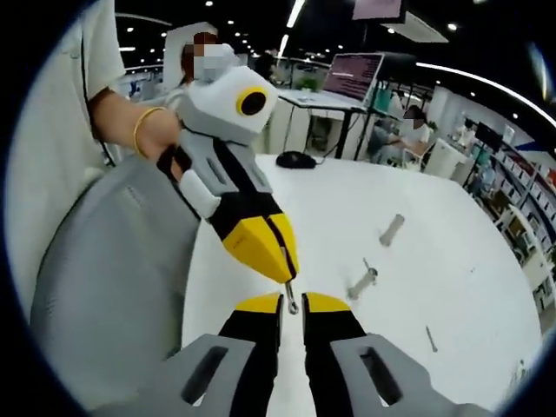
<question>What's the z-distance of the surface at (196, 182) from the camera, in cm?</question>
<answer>10.5 cm</answer>
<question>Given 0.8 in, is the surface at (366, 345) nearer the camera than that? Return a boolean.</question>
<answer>false</answer>
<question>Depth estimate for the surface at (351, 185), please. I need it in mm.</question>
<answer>453 mm</answer>
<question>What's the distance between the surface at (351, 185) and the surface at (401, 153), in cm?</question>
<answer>171.7 cm</answer>
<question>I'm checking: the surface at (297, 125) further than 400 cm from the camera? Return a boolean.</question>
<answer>false</answer>
